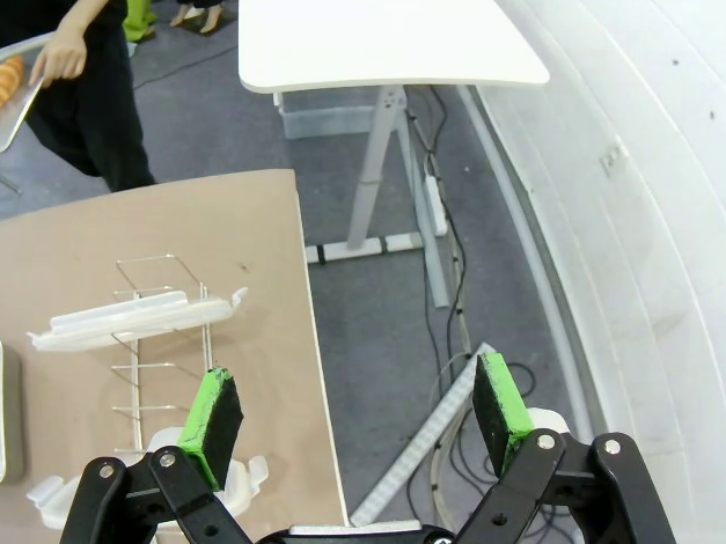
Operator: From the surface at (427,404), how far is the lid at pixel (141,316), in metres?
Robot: 1.17 m
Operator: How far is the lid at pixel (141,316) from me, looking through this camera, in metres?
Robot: 0.30 m
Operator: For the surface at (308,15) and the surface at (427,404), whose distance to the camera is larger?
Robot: The surface at (427,404)
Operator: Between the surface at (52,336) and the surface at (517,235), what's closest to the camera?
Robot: The surface at (52,336)
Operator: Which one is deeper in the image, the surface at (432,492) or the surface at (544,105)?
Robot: The surface at (544,105)
